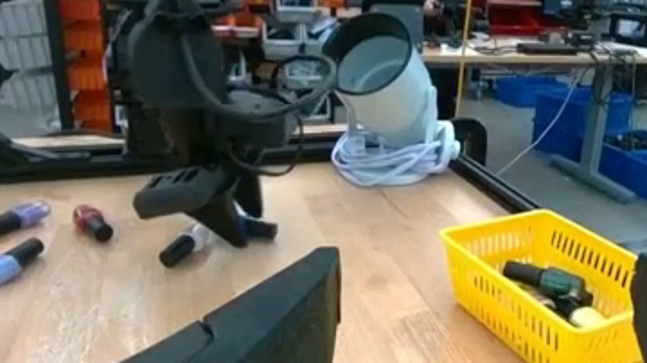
Compute the depth of the surface at 459,58 in camera coordinates. Use millimeters. Just the number.

2238

Is it the case that the surface at 272,40 is closer to the camera than the surface at 452,309?

nope

I want to know how far the surface at 394,223 is from the camera. Use millimeters. Just the number.

583

From the camera's point of view, which is nearer: the surface at 248,297 or the surface at 88,63?

surface at 248,297

I want to know how far the surface at 310,198 is from the camera. Use millimeters. Just the number.

654

